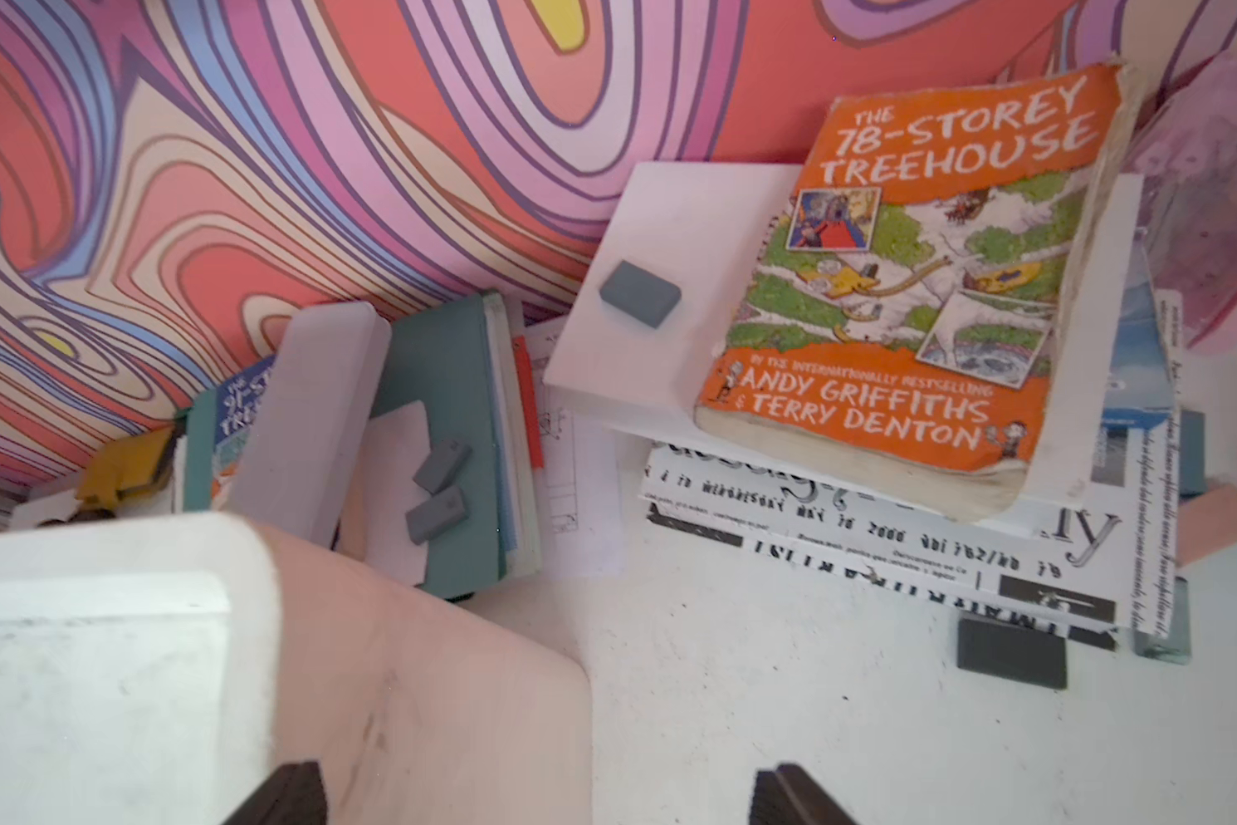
**Question:** What is the longest dimension of the orange paperback?
**Answer:** 20.2 centimeters

